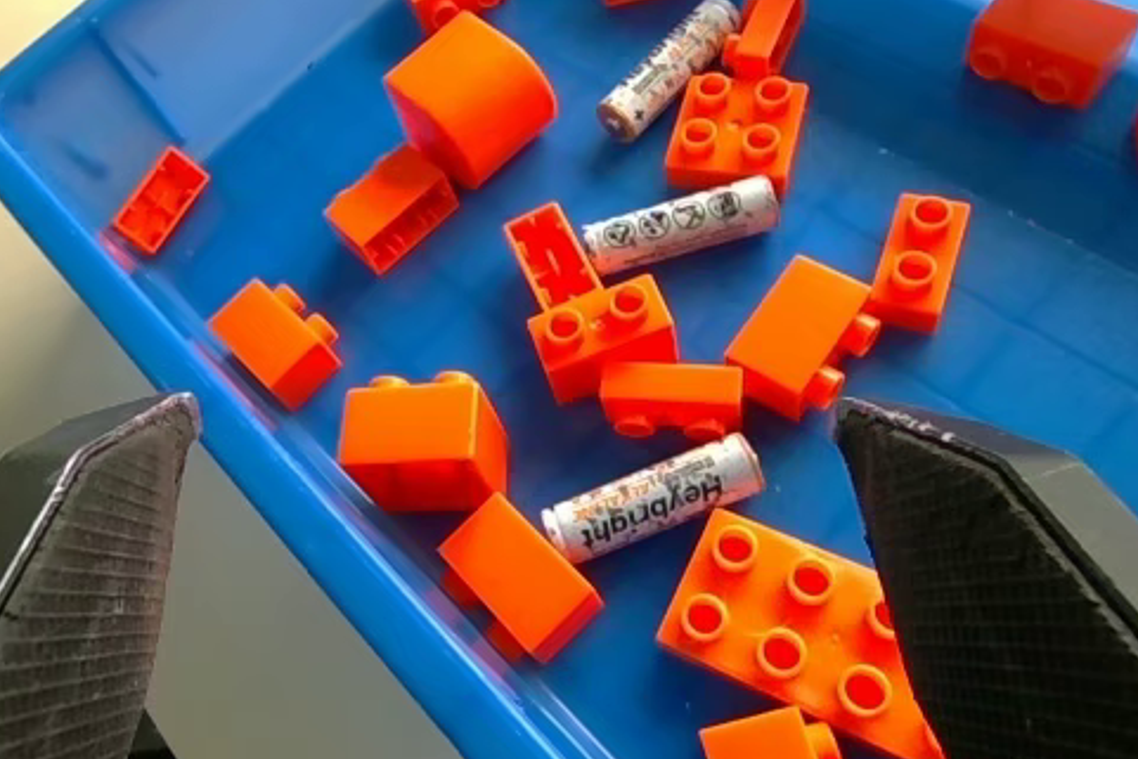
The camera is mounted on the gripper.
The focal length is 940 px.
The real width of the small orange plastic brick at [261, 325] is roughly 2.0 centimeters.
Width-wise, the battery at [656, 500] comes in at 1.3 centimeters.
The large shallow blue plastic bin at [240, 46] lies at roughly 28.1 centimeters from the camera.
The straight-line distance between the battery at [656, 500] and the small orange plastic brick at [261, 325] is 10.7 centimeters.
